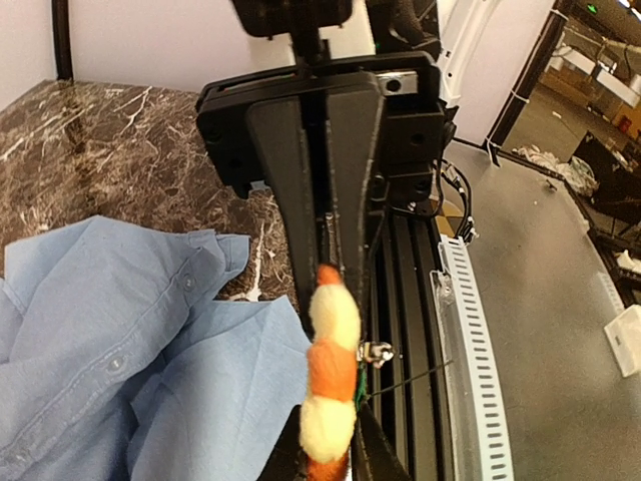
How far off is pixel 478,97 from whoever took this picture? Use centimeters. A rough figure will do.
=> Approximately 63 cm
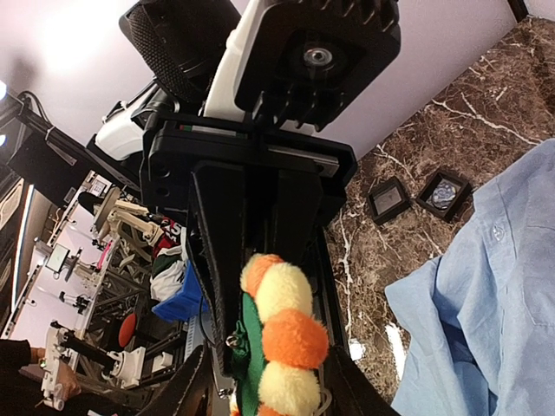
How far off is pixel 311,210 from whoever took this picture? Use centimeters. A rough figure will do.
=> Approximately 12 cm
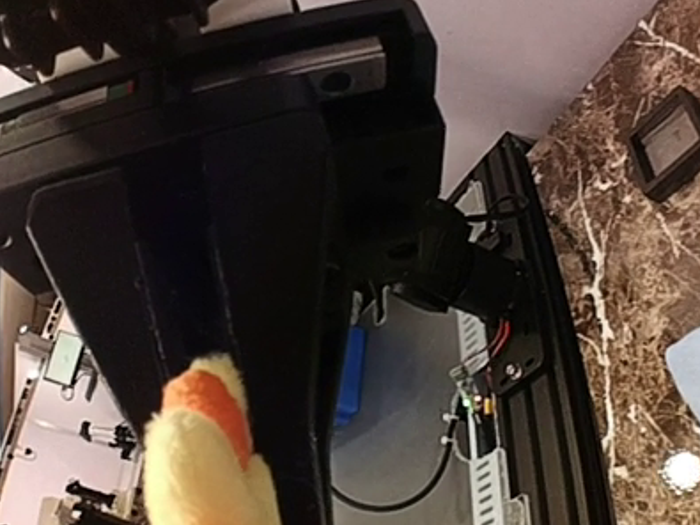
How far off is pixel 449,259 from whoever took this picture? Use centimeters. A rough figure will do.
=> Approximately 49 cm
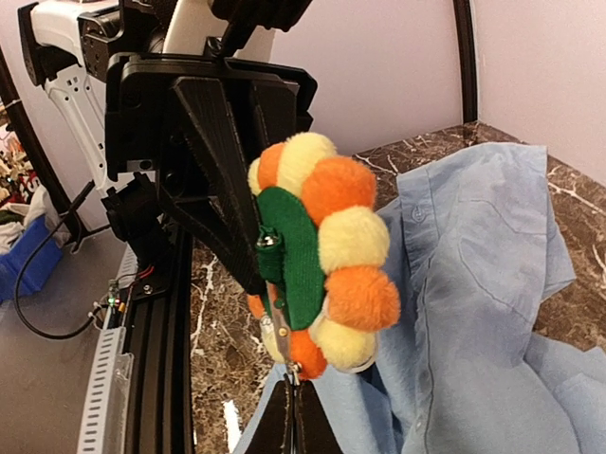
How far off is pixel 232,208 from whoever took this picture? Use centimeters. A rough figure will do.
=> Approximately 10 cm
